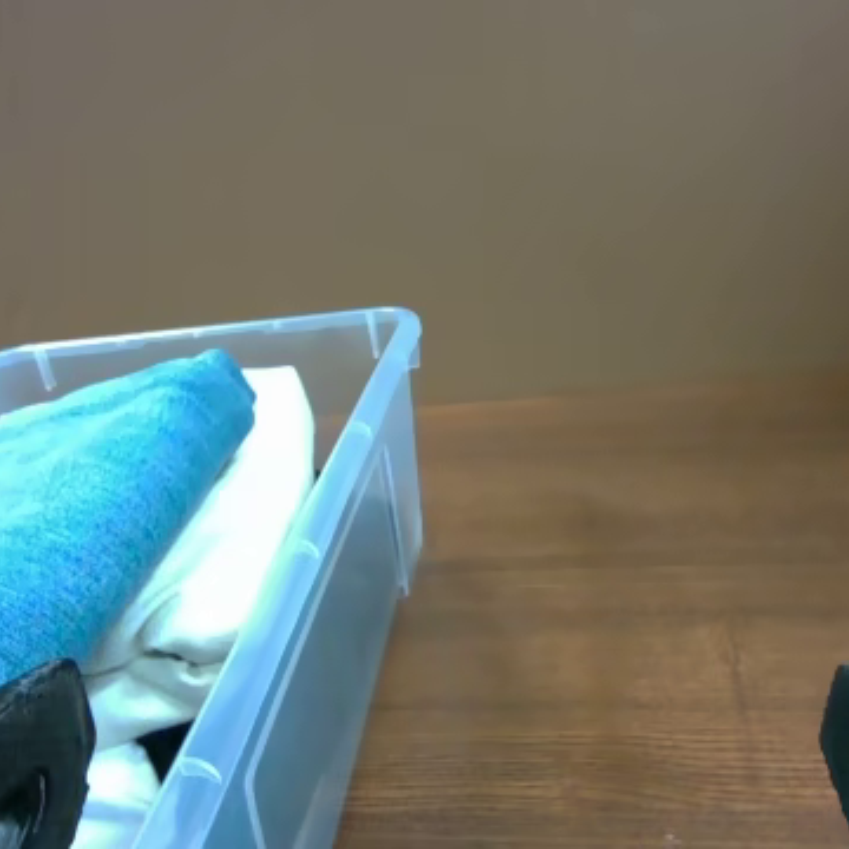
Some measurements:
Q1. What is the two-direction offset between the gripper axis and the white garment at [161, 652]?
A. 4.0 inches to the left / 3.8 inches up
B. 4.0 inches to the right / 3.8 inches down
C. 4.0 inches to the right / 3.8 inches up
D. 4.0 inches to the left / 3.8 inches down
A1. D

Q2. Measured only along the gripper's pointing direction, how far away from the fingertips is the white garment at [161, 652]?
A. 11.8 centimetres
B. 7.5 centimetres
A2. A

